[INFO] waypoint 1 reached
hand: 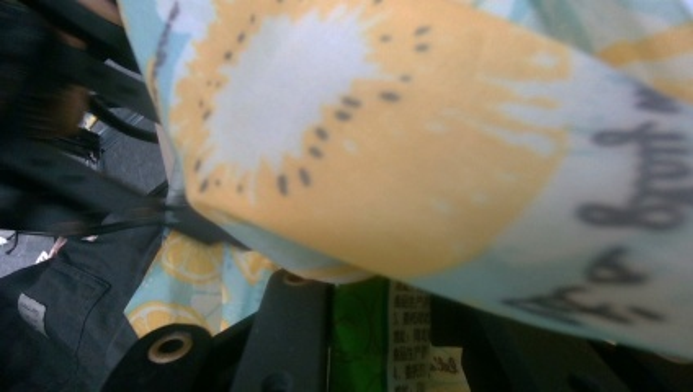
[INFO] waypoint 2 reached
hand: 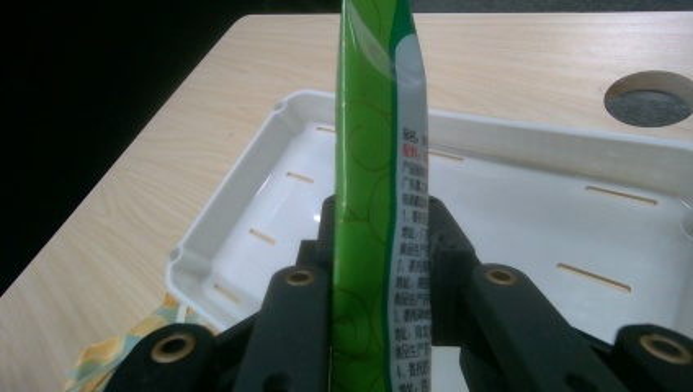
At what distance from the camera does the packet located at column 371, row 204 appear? 7.1 centimeters
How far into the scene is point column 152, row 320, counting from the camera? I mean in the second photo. 30.6 centimeters
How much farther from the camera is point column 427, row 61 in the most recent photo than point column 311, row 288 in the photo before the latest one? 26.8 centimeters
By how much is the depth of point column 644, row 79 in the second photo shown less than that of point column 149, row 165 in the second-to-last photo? 116.0 centimeters
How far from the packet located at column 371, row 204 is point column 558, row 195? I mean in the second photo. 20.4 centimeters
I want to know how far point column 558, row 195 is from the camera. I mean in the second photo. 22.7 centimeters
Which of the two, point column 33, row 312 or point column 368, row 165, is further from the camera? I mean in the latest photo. point column 33, row 312
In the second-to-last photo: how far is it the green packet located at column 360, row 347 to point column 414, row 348 1.2 centimeters
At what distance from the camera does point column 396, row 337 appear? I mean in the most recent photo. 7.0 centimeters
